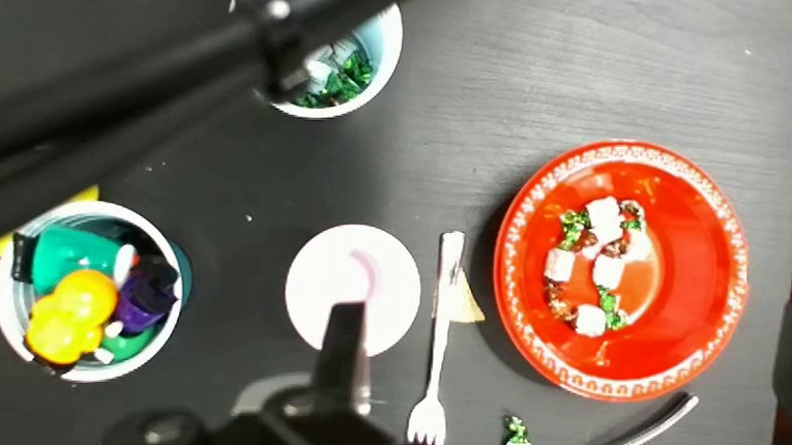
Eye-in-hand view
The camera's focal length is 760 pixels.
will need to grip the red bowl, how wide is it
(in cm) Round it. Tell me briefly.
That'd be about 18 centimeters.
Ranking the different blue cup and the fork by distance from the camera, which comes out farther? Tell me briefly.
The fork is the more distant one.
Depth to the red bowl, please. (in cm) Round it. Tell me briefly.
53 centimeters.
